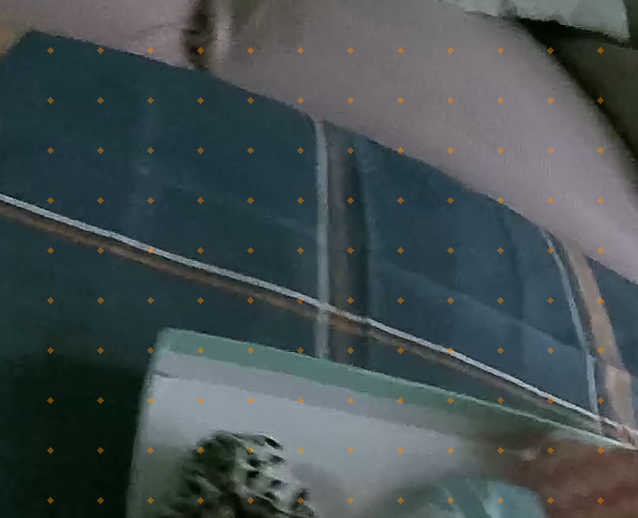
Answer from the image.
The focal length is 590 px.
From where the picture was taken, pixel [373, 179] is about 350 millimeters away.
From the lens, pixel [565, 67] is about 731 millimeters away.
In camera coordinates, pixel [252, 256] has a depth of 266 millimeters.
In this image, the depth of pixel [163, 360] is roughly 197 millimeters.
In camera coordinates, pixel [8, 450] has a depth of 166 millimeters.
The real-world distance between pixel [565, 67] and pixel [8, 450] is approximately 791 millimeters.
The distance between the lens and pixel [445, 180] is 398 millimeters.
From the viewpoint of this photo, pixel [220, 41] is 426 millimeters away.
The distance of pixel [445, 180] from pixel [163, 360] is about 261 millimeters.
